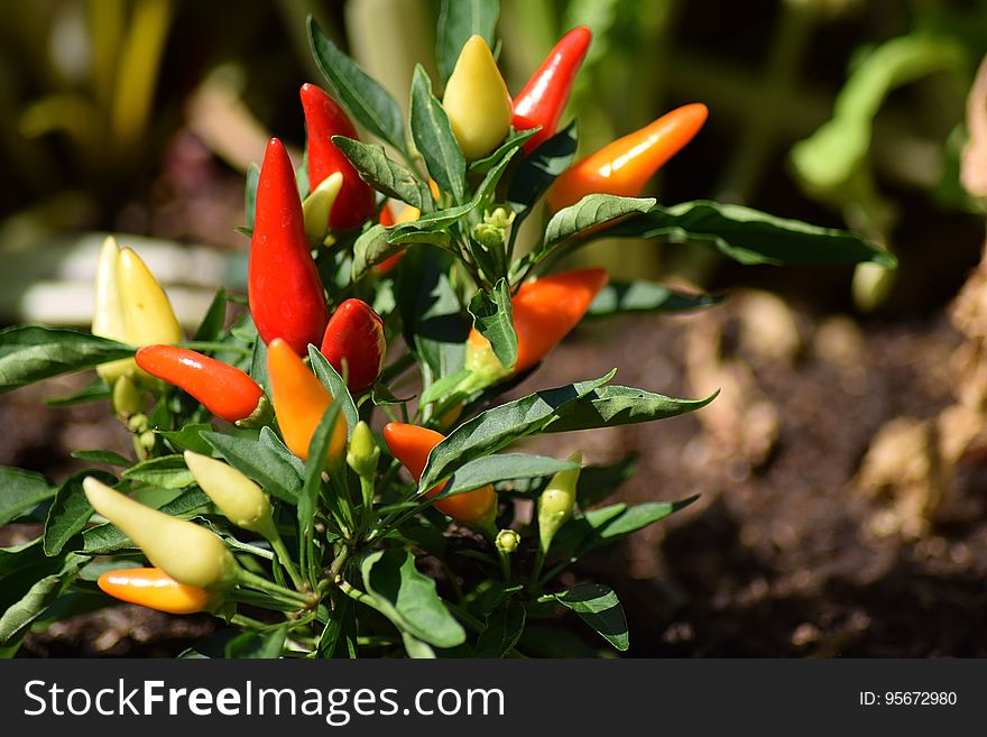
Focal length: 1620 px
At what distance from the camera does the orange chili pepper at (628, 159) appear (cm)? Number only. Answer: 31.3
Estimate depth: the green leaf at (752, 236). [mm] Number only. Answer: 332
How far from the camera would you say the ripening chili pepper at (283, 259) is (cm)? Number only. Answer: 29.6
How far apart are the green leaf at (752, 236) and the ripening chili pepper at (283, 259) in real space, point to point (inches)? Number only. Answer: 3.9
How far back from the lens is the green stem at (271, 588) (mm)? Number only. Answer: 288
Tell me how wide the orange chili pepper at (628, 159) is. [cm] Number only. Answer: 1.0
